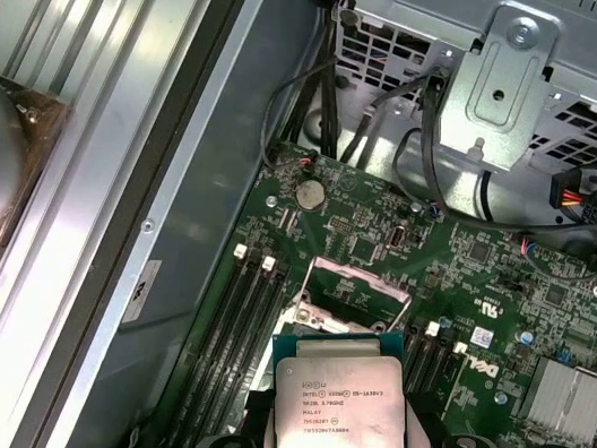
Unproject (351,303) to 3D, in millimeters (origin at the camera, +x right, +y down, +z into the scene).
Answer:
(36, 55, 305)

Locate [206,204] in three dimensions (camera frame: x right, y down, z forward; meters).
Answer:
(-0.049, -0.010, 0.239)

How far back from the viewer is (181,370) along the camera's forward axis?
307 millimetres

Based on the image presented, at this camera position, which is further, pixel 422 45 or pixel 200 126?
pixel 422 45

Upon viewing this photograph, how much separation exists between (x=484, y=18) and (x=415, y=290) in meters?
0.17

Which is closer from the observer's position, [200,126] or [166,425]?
[200,126]

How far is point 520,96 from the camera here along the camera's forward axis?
0.757 ft

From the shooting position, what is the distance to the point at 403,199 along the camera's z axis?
310 mm

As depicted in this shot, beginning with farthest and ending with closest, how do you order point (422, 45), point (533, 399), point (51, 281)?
point (51, 281), point (533, 399), point (422, 45)

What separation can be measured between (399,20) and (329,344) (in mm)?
181

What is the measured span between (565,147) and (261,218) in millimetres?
211

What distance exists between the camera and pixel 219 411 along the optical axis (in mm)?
300

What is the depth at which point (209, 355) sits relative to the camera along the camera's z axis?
0.31m

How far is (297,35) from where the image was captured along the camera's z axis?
28.2cm

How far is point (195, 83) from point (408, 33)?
0.439ft

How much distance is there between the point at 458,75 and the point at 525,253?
126mm

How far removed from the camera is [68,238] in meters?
0.34

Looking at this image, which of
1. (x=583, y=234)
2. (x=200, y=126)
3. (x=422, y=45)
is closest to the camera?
(x=200, y=126)

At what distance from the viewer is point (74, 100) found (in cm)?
35.6

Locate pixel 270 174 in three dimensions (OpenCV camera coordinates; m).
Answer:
(-0.019, -0.035, 0.317)

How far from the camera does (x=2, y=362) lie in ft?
1.10

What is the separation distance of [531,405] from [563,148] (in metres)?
0.17

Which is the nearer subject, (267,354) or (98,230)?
(267,354)
